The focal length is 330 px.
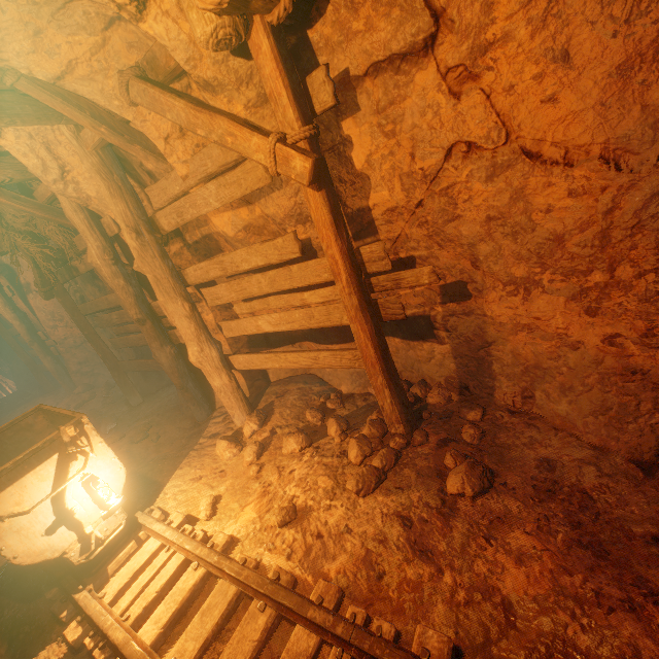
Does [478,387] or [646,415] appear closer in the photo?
[646,415]

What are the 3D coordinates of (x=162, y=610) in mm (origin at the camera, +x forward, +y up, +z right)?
(2678, -2280, -1360)

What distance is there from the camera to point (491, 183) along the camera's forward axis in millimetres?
2473

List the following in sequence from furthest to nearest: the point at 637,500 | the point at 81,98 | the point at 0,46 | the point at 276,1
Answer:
1. the point at 81,98
2. the point at 0,46
3. the point at 637,500
4. the point at 276,1

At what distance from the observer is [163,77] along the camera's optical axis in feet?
8.79

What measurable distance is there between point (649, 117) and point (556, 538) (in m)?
2.67

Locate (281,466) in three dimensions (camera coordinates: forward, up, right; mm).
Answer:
(3809, -1589, -553)

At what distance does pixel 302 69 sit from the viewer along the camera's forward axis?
8.71ft

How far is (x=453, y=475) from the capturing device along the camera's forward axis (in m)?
2.75

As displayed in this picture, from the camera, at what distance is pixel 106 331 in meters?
7.55

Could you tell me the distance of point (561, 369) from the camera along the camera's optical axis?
2676mm

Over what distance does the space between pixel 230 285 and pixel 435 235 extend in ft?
7.85

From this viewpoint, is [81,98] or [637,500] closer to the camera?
[637,500]

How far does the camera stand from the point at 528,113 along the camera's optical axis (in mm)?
2148

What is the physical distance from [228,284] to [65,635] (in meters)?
3.49

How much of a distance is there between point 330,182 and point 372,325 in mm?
1237

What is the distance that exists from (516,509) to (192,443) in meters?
4.41

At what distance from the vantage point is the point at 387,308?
9.93 feet

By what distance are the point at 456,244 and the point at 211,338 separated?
333 centimetres

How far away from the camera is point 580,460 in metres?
2.56

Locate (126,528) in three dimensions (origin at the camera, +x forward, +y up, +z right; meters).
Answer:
(3.76, -2.28, -2.32)

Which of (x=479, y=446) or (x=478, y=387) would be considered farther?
(x=478, y=387)

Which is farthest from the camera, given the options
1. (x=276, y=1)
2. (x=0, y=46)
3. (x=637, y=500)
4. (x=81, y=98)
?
(x=81, y=98)
